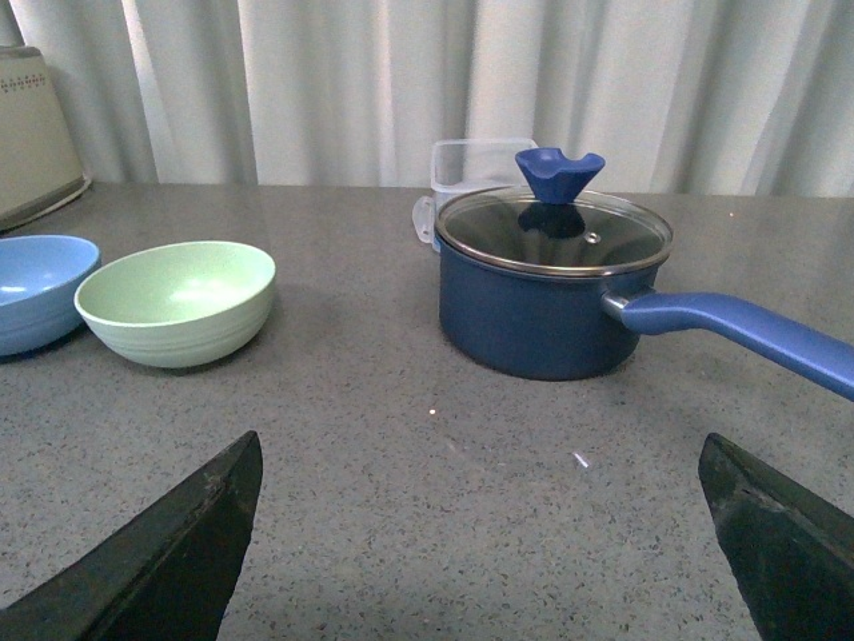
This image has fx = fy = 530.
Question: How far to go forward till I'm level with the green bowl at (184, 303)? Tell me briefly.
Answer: I'd say 31.3 cm.

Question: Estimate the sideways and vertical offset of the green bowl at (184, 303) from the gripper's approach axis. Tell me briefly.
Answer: Go 21.0 cm left and 13.3 cm down.

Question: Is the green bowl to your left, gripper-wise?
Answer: yes

